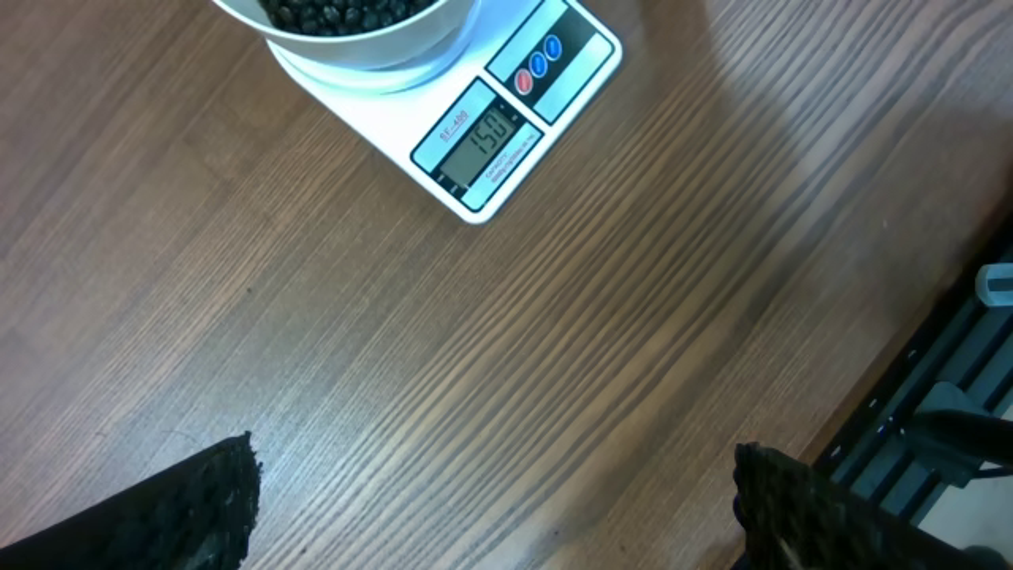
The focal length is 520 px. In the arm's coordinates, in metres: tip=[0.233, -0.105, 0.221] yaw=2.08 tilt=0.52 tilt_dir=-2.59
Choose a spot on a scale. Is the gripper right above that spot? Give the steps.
Scale: pixel (466, 111)
Going straight down, the gripper lands at: (516, 363)
Offset right in the picture: about -0.031 m
Offset up in the picture: about 0.155 m
Picture right, in the arm's axes = (cos(yaw), sin(yaw)) = (cos(2.08), sin(2.08)) = (-0.487, 0.873)
Picture up, in the arm's axes = (-sin(yaw), cos(yaw)) = (-0.873, -0.487)
Move = offset right * picture right + offset up * picture up = -0.031 * (-0.487, 0.873) + 0.155 * (-0.873, -0.487) = (-0.120, -0.103) m
New position = tip + move = (0.233, -0.105) + (-0.120, -0.103) = (0.113, -0.208) m
Length of the move = sqrt((-0.120)^2 + (-0.103)^2) = 0.158 m
Lined up (within 0.02 m)? 0.158 >= 0.02, so no
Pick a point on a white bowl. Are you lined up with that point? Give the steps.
White bowl: pixel (374, 49)
Going straight down, the gripper lands at: (516, 363)
Offset right in the picture: about -0.071 m
Offset up in the picture: about 0.161 m
Picture right, in the arm's axes = (cos(yaw), sin(yaw)) = (cos(2.08), sin(2.08)) = (-0.487, 0.873)
Picture up, in the arm's axes = (-sin(yaw), cos(yaw)) = (-0.873, -0.487)
Move = offset right * picture right + offset up * picture up = -0.071 * (-0.487, 0.873) + 0.161 * (-0.873, -0.487) = (-0.106, -0.140) m
New position = tip + move = (0.233, -0.105) + (-0.106, -0.140) = (0.127, -0.245) m
Length of the move = sqrt((-0.106)^2 + (-0.140)^2) = 0.176 m
Lined up (within 0.02 m)? 0.176 >= 0.02, so no
